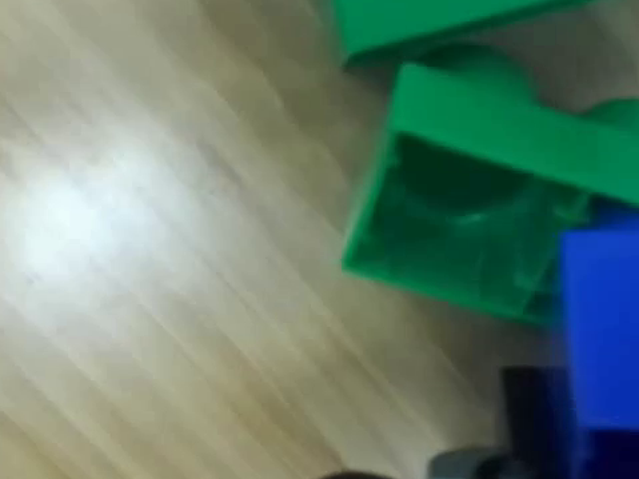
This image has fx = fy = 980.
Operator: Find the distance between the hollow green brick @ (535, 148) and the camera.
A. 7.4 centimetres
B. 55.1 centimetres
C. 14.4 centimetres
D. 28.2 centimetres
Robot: C.
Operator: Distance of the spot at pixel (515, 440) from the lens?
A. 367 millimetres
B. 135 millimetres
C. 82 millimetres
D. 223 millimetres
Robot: B.
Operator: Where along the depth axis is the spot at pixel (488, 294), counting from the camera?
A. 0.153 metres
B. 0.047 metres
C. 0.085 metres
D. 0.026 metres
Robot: A.
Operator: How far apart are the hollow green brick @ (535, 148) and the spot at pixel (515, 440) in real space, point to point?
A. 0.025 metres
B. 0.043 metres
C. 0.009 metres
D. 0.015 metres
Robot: B.
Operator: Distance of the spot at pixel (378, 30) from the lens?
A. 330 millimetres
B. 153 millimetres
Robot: B.
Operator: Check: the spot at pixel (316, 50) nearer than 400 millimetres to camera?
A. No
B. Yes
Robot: B.
